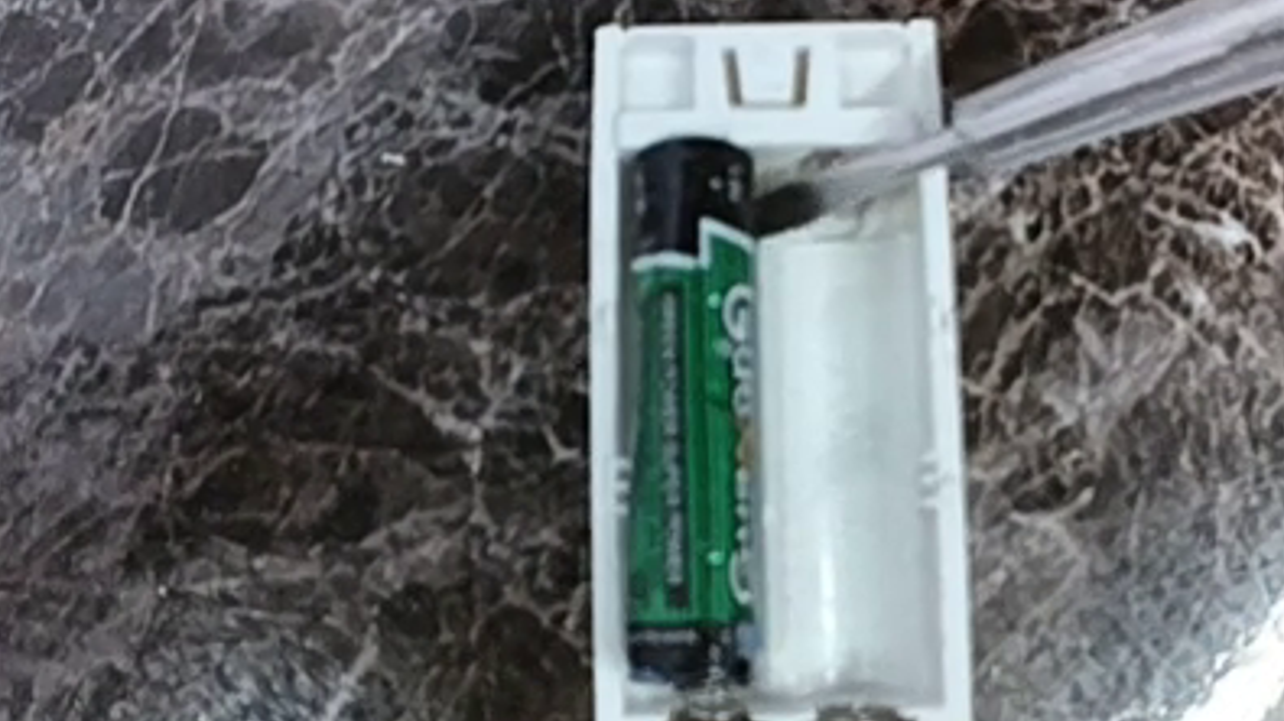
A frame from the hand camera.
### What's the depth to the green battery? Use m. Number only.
0.086

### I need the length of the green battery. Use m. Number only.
0.041

